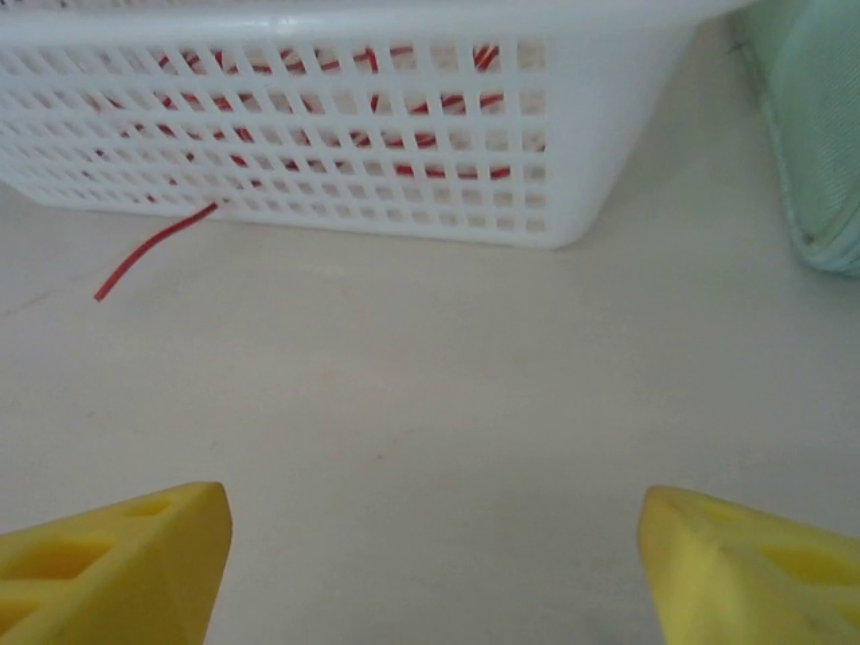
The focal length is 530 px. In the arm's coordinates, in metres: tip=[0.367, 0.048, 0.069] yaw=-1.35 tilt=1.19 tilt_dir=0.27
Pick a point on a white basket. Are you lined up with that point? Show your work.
White basket: pixel (473, 121)
Where the gripper would land if lowered straight down: (458, 591)
Gap right in the picture ≈ 0.013 m
Gap up in the picture ≈ 0.096 m
Picture right, in the arm's axes = (cos(yaw), sin(yaw)) = (cos(-1.35), sin(-1.35)) = (0.219, -0.976)
Picture up, in the arm's axes = (-sin(yaw), cos(yaw)) = (0.976, 0.219)
Move = gap right × picture right + gap up × picture up = 0.013 × (0.219, -0.976) + 0.096 × (0.976, 0.219) = (0.097, 0.008) m
Goal = tip + move = (0.367, 0.048) + (0.097, 0.008) = (0.464, 0.056) m
Length of the move = √(0.097² + 0.008²) = 0.097 m
Lined up (within 0.02 m)? 0.097 ≥ 0.02, so no
